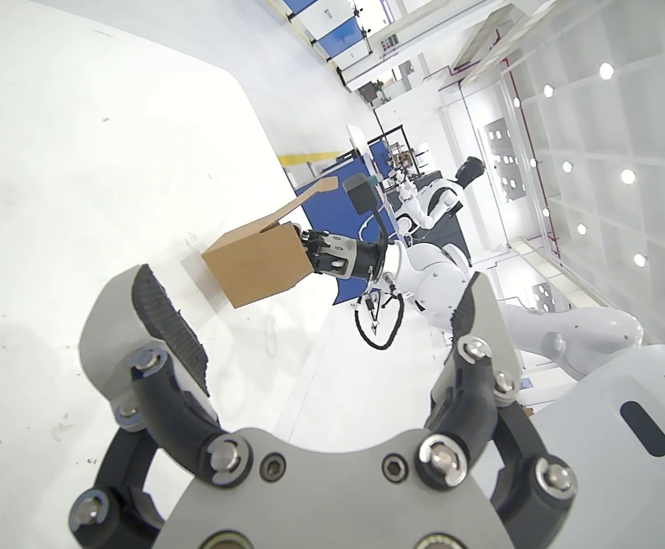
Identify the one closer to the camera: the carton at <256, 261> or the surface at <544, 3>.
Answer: the carton at <256, 261>
